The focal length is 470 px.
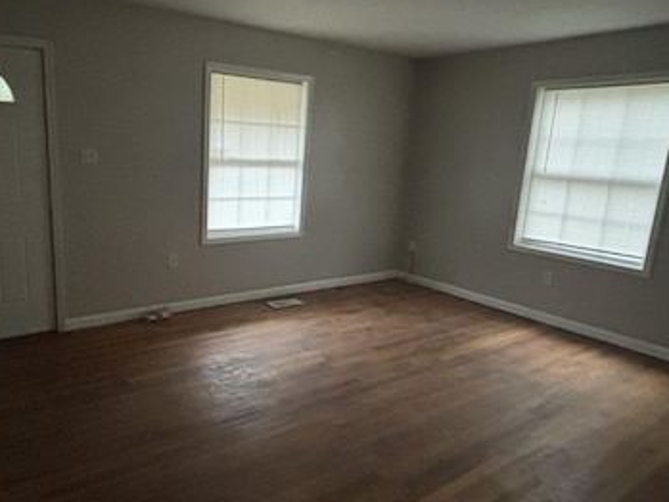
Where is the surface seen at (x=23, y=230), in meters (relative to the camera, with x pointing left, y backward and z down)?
(2.21, -3.02, -0.14)

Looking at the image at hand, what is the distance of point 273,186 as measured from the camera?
452 cm

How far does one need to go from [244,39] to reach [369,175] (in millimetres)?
1983

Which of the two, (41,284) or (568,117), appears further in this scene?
(568,117)

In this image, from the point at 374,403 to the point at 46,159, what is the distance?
2708 millimetres

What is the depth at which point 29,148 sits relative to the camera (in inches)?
116

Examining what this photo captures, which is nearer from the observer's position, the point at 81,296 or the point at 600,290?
the point at 81,296

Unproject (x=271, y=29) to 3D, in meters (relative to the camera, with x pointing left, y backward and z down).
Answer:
(0.59, -4.06, -1.90)

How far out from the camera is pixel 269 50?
163 inches

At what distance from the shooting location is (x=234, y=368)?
3.04 meters

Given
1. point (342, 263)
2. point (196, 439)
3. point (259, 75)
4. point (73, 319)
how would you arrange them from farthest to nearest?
1. point (342, 263)
2. point (259, 75)
3. point (73, 319)
4. point (196, 439)

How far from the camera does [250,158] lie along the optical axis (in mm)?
4281

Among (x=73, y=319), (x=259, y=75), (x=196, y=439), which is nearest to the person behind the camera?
(x=196, y=439)

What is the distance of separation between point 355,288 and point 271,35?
8.75ft

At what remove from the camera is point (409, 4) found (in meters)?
3.35

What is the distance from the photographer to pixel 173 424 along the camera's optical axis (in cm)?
233

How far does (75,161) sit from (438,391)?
2.90m

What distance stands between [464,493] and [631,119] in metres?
3.33

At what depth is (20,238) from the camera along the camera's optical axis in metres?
3.01

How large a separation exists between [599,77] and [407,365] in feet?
9.12

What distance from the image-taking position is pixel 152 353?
310 cm

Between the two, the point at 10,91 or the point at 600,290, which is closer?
the point at 10,91

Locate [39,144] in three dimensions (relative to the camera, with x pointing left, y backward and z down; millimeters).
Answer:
(2064, -2986, -738)
